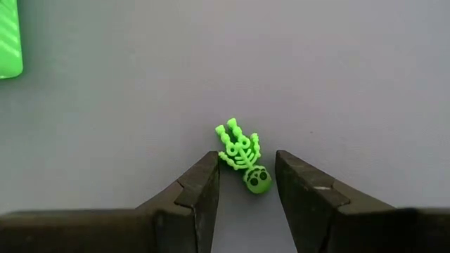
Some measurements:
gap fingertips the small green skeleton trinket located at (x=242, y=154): 1 cm
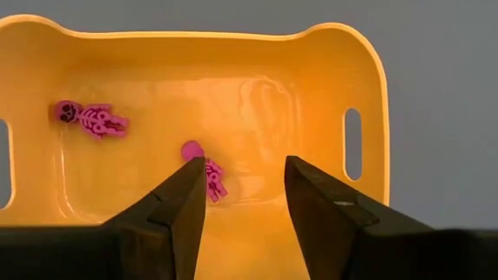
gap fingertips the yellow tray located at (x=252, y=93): 6 cm
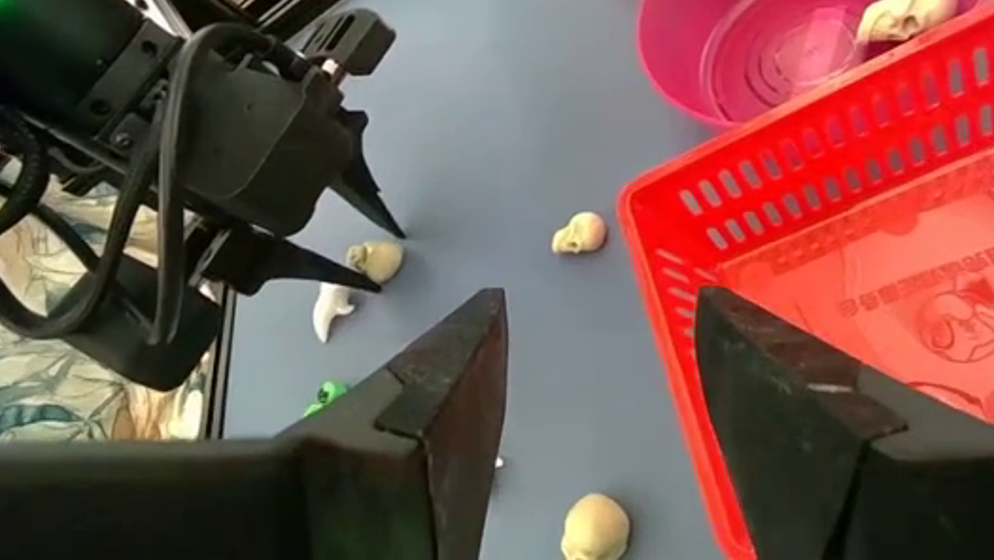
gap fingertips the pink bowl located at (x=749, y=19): 21 cm
